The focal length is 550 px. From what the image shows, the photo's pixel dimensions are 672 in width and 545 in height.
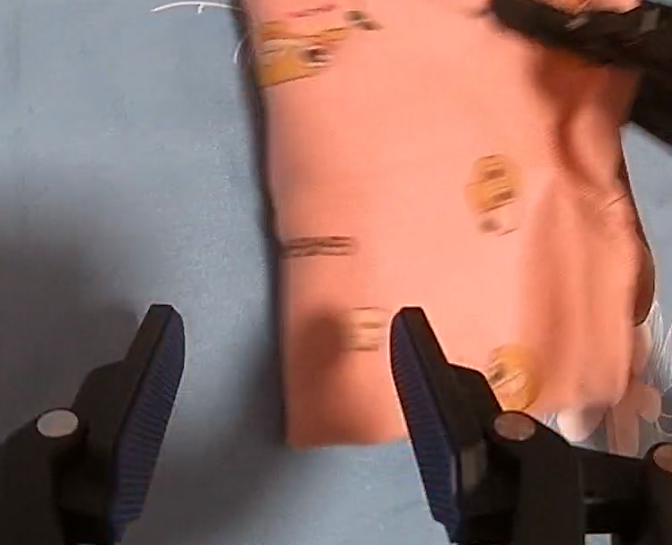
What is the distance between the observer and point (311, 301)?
15.6 centimetres

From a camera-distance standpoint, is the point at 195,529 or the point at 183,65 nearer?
the point at 195,529

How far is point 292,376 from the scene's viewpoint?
0.160 metres

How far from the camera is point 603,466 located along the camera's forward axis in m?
0.077

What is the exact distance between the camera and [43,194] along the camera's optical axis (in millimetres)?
143

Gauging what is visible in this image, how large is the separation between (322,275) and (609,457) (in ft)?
0.316

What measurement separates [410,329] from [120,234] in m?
0.093

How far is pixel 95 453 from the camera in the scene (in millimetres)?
73

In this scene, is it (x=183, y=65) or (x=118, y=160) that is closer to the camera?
(x=118, y=160)

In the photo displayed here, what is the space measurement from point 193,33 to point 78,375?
0.421 feet

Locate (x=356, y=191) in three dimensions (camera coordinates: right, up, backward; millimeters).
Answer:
(6, 24, -160)

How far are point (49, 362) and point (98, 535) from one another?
0.081 meters

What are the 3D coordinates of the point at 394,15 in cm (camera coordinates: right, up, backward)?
(2.2, 9.1, -18.0)

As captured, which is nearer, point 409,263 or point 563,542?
point 563,542

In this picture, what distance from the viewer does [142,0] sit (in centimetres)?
17.6

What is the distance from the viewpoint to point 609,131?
19.5 cm

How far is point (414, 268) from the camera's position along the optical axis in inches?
6.45
